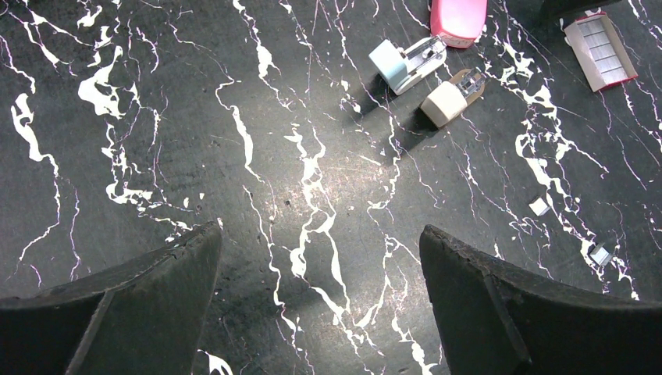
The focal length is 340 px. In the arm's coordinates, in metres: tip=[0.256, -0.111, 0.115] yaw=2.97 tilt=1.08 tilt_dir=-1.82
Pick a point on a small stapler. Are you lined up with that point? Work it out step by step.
Small stapler: at (465, 80)
Spot straight below the gripper: (300, 242)
Offset right in the picture: about 0.132 m
Offset up in the picture: about 0.132 m
Picture right, in the arm's axes = (cos(yaw), sin(yaw)) = (cos(2.97), sin(2.97)) = (-0.985, 0.171)
Picture up, in the arm's axes = (-sin(yaw), cos(yaw)) = (-0.171, -0.985)
Move = offset right * picture right + offset up * picture up = 0.132 * (-0.985, 0.171) + 0.132 * (-0.171, -0.985) = (-0.153, -0.107) m
Goal = tip + move = (0.256, -0.111) + (-0.153, -0.107) = (0.103, -0.218) m
Length of the move = sqrt((-0.153)^2 + (-0.107)^2) = 0.187 m
Lined up (within 0.02 m)? 0.187 >= 0.02, so no
